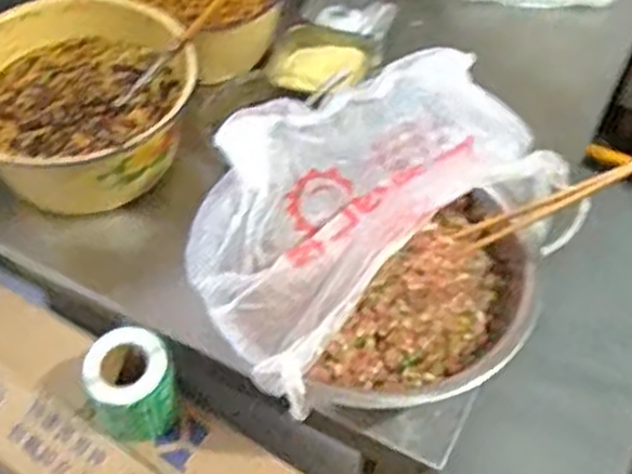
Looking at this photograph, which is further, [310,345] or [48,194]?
[48,194]

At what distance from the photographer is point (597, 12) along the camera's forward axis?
3.397ft

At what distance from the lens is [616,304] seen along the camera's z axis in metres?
1.681

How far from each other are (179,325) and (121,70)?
0.903 ft

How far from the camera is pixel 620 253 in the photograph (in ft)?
5.774

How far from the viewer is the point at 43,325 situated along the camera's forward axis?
0.750 m

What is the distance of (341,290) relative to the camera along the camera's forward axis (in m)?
0.613

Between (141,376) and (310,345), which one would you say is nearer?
(310,345)

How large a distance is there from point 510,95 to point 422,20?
16.3 centimetres

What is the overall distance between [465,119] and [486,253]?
0.122 meters

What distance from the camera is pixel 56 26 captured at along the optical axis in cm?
82.5

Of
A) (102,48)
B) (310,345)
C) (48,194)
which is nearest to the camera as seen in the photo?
(310,345)

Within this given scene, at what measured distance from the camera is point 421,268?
693mm

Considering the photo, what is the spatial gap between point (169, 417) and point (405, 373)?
0.219 meters

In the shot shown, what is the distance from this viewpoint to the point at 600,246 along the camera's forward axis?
69.91 inches

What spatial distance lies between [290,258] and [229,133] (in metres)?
0.136

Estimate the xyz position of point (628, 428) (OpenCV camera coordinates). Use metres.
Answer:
(0.580, 0.355, 1.464)

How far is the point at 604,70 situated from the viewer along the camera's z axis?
1058mm

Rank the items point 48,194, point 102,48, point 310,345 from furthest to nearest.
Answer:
1. point 102,48
2. point 48,194
3. point 310,345

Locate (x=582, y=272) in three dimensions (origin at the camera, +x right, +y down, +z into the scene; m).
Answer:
(0.588, 0.078, 1.737)

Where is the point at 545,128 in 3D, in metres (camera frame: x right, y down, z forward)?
(0.321, -0.152, 1.100)

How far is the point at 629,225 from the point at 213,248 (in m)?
1.399
